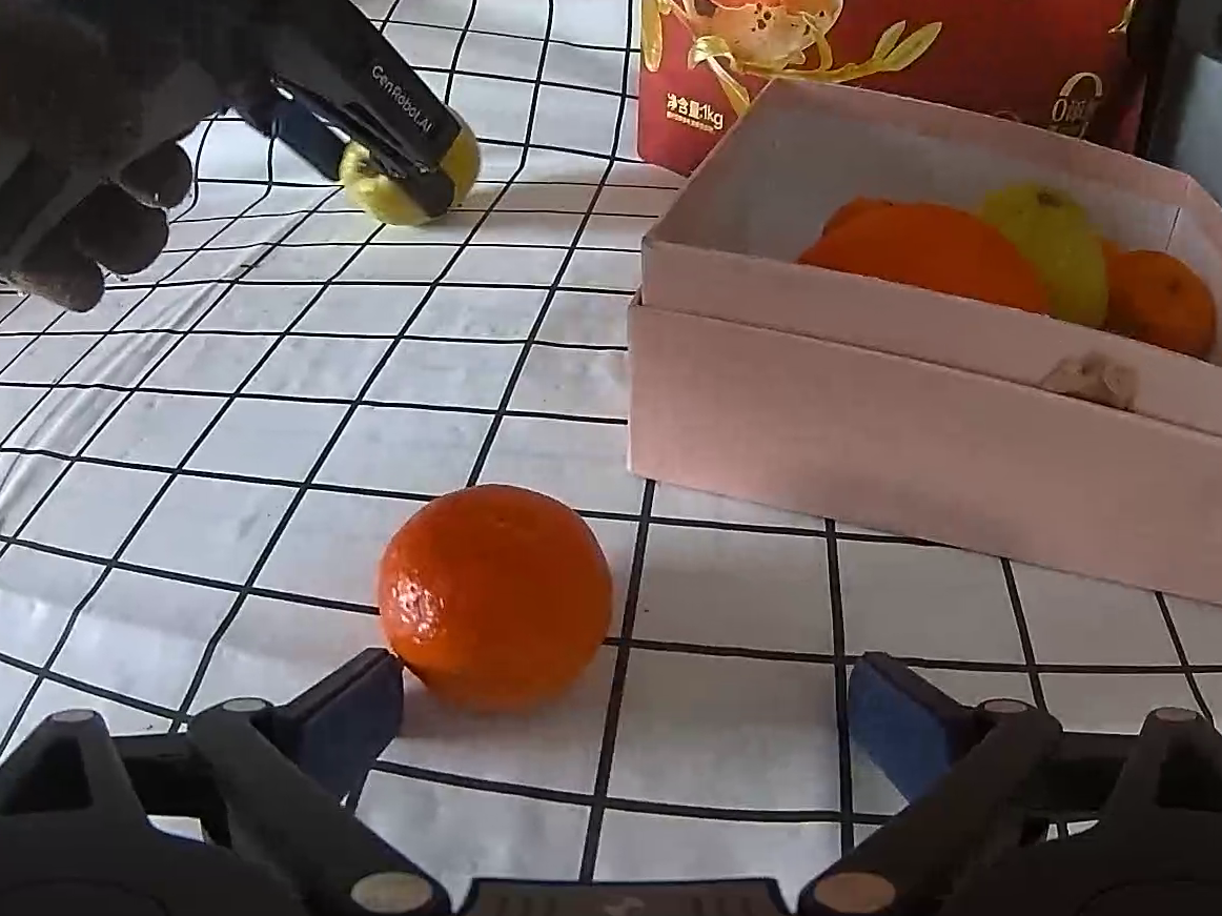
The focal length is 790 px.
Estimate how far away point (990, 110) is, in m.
0.289
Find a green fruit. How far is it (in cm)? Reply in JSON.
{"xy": [1056, 236], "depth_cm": 21.1}
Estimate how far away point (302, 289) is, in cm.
29.9
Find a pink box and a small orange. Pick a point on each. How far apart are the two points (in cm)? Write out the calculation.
Pink box: pixel (869, 402), depth ≈ 17.3 cm
Small orange: pixel (495, 592), depth ≈ 13.7 cm
Difference across the image ≈ 8.7 cm
Depth difference = 17.3 - 13.7 = 3.6 cm
Straight-line distance = sqrt(difference across the image^2 + depth difference^2) = sqrt(8.7^2 + 3.6^2) = 9.4 cm
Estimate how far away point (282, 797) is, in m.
0.068
